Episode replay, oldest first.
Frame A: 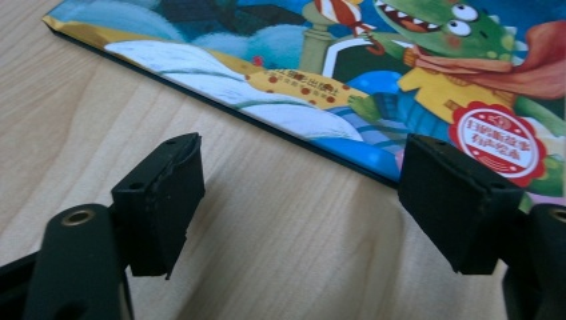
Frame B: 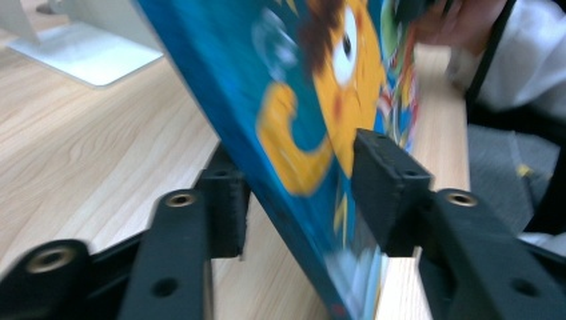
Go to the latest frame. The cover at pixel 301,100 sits 96 millimeters from the camera.
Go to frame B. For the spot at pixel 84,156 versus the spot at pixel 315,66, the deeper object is the spot at pixel 84,156.
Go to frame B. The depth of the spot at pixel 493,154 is 1387 millimeters.
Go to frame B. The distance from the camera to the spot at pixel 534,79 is 313 millimeters.
